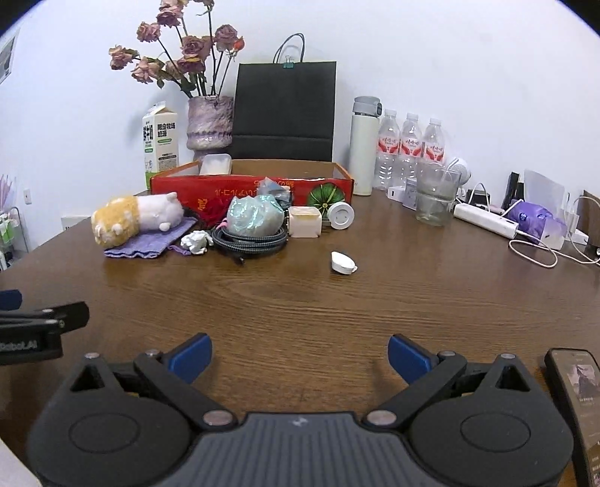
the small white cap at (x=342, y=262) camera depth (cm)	28.2
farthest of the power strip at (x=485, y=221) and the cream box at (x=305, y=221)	power strip
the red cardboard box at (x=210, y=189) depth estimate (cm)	39.5
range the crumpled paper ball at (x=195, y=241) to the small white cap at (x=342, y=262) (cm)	16.1
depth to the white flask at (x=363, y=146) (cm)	56.1
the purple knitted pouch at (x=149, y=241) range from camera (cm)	31.8
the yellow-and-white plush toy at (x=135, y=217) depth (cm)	31.4
